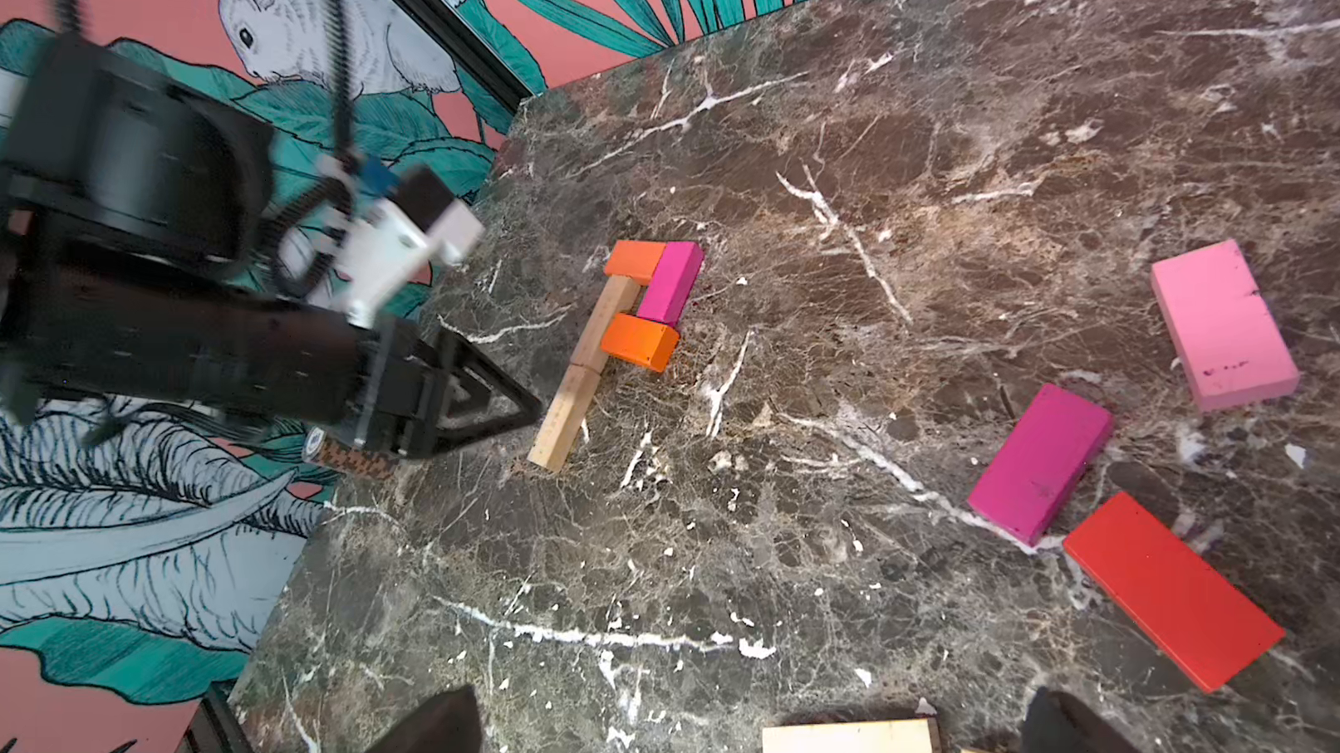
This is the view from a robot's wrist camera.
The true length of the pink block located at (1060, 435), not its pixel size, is 6.1 cm.
